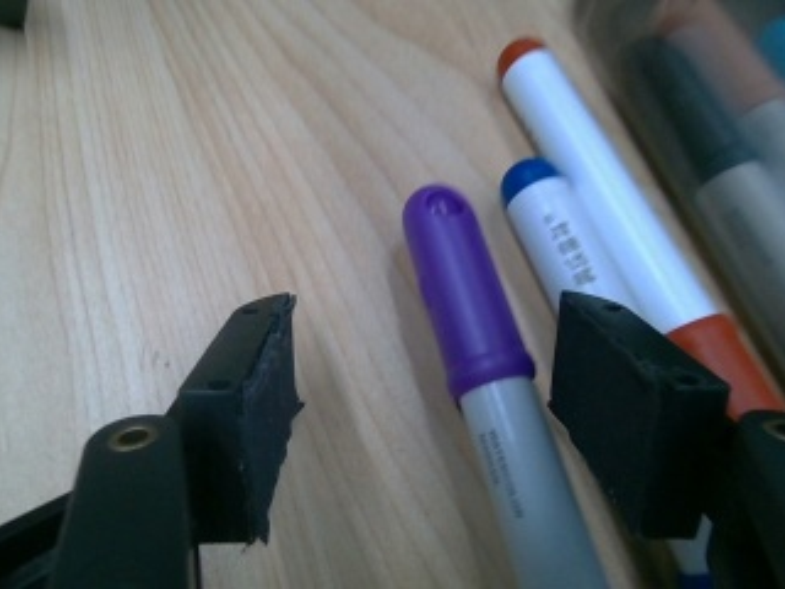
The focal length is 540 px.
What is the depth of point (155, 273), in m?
0.119
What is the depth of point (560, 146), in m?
0.129
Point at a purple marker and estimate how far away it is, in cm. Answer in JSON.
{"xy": [489, 369], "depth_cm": 9.9}
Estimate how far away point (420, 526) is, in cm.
9.9
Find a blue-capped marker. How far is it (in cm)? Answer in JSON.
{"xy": [572, 266], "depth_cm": 11.2}
